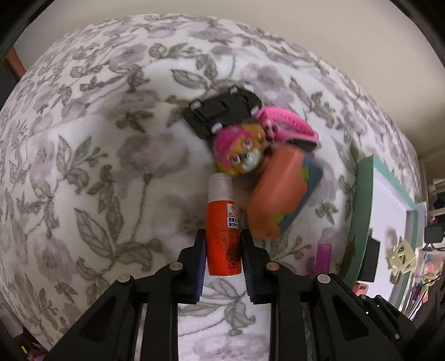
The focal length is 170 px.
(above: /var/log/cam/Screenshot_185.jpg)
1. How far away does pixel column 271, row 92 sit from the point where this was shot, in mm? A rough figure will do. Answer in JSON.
{"result_mm": 172}
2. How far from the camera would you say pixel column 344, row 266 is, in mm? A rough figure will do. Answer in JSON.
{"result_mm": 140}
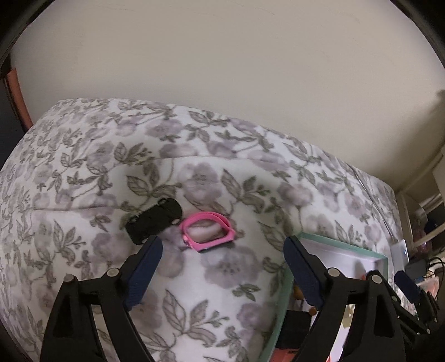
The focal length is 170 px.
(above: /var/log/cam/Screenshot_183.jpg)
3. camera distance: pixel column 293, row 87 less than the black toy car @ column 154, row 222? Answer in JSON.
{"result": false}
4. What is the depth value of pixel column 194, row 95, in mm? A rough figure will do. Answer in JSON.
{"result_mm": 340}
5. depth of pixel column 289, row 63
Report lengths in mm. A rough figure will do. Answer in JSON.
{"result_mm": 238}
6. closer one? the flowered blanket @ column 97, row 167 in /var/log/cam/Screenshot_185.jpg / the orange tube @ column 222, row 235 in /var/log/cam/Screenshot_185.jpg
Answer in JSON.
{"result": "orange tube"}
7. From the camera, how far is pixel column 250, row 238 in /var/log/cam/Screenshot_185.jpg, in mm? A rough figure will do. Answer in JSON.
{"result_mm": 105}
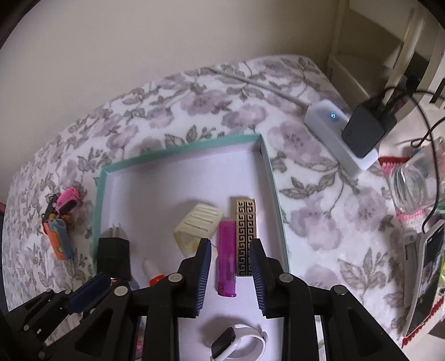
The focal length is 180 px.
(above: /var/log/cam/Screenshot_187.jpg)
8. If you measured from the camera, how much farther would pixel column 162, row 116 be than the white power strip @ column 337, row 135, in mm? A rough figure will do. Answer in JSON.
{"result_mm": 94}
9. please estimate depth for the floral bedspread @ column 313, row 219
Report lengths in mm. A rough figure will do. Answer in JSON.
{"result_mm": 184}
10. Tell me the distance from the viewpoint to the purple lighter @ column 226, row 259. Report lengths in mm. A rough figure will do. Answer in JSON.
{"result_mm": 170}
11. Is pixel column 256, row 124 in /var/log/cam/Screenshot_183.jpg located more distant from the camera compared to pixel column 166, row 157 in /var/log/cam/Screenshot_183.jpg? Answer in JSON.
{"result": true}
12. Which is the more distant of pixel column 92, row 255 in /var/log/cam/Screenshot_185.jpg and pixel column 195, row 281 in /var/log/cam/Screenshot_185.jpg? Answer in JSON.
{"result": "pixel column 92, row 255 in /var/log/cam/Screenshot_185.jpg"}
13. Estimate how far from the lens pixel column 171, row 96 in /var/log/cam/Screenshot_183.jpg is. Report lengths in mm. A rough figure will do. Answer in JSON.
{"result_mm": 350}
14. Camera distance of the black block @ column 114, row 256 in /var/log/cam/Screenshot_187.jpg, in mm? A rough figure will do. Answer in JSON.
{"result_mm": 172}
